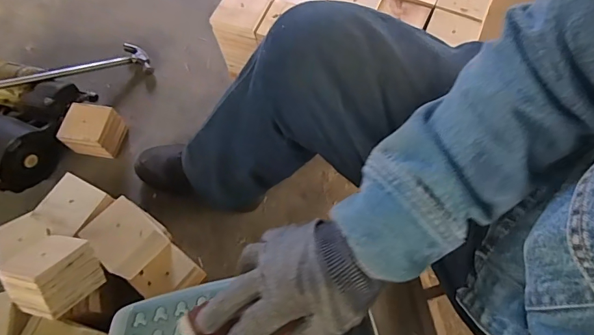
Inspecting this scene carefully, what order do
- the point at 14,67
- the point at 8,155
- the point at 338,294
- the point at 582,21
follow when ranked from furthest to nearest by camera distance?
the point at 14,67
the point at 8,155
the point at 338,294
the point at 582,21

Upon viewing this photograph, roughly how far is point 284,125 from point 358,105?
13.1cm

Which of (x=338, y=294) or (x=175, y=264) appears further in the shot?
(x=175, y=264)

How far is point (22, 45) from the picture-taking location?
116.4 centimetres

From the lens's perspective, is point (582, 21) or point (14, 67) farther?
point (14, 67)

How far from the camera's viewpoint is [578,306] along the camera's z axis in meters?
0.217

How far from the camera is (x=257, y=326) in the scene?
34.6 cm

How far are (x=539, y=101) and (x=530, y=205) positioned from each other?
0.106m

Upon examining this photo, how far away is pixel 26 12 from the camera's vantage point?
1.195 metres

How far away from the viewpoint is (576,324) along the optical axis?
220mm

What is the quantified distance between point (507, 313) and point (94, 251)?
0.618 metres

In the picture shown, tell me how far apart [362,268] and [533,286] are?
0.127m

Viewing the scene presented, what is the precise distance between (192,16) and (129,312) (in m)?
0.841

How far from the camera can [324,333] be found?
355mm

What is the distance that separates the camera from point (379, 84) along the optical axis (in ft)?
1.347

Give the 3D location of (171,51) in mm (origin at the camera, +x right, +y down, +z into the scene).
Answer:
(-317, -296, 1064)

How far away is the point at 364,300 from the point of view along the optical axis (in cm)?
34.2

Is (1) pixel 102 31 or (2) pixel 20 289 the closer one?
(2) pixel 20 289

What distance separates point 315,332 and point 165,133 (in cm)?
71.3

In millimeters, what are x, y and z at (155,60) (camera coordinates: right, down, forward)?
(-354, -270, 1052)

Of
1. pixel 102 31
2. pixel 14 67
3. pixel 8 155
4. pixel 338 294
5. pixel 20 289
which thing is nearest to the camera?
pixel 338 294

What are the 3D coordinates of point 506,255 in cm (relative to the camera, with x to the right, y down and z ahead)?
(16.9, 7.1, 32.5)

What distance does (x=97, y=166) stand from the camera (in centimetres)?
96.1
